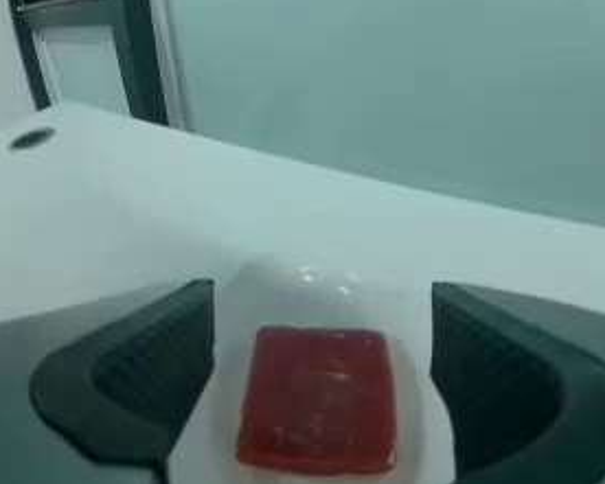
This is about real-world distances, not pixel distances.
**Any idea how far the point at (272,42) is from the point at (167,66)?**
Roughly 0.348 metres in a straight line.

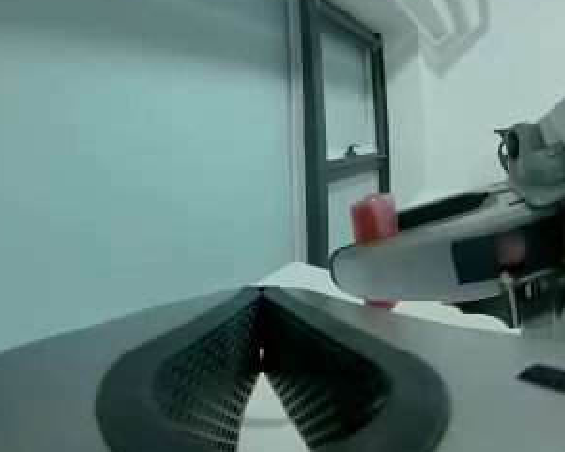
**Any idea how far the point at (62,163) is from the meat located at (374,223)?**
Roughly 0.716 metres in a straight line.

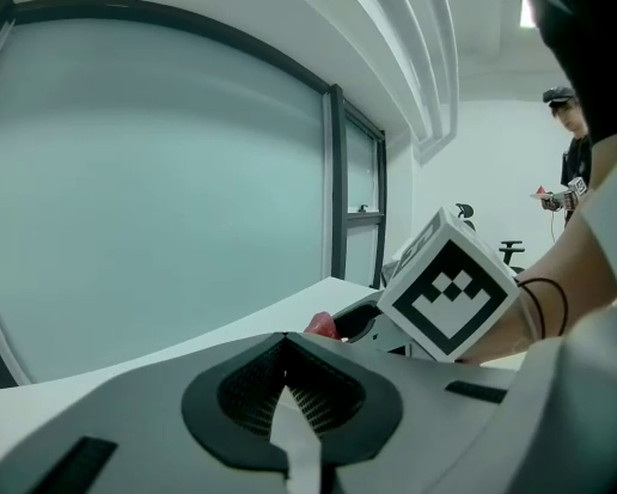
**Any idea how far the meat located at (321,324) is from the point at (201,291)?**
Roughly 0.606 metres in a straight line.

